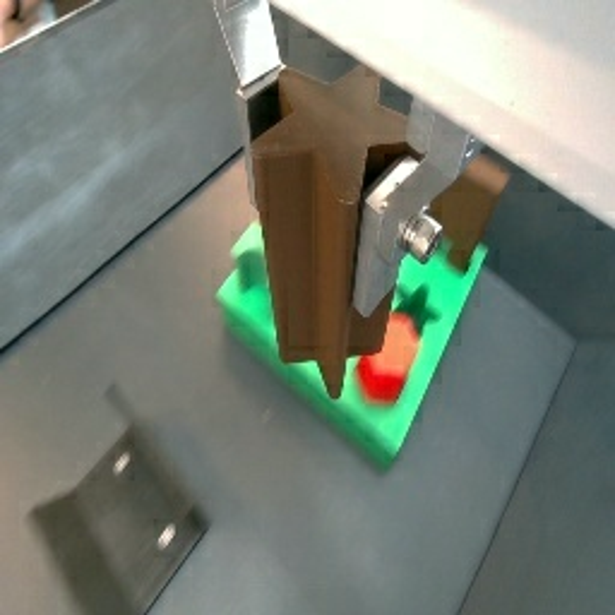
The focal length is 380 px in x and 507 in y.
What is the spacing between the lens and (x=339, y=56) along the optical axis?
52.7 centimetres

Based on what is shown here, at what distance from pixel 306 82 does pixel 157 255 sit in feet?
1.379

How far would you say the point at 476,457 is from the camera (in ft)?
1.321

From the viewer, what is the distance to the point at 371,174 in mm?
117

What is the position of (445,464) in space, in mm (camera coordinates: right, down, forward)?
(155, 127, 399)

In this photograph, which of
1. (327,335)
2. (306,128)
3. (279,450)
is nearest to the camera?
(306,128)

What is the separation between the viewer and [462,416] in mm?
421

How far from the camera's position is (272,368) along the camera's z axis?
1.444 feet

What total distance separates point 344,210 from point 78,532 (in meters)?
0.374

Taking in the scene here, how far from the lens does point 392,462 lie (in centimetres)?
39.9

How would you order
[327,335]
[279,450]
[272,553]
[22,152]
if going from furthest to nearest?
[22,152] > [279,450] > [272,553] > [327,335]

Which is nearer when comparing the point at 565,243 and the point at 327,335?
the point at 327,335

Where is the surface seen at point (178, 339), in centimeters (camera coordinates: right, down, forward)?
(-14.7, 3.0, 45.4)

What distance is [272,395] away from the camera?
1.402 feet

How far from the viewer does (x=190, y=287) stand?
48.6 cm

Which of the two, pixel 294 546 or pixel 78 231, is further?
pixel 78 231

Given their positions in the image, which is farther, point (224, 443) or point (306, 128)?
point (224, 443)

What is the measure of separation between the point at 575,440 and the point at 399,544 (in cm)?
19.7

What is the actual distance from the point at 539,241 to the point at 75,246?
0.571 meters

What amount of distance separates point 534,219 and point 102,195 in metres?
0.538

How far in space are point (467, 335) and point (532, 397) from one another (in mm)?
88

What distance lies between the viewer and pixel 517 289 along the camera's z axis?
0.487m

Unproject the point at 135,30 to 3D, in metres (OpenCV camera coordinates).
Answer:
(-0.224, -0.283, 0.505)
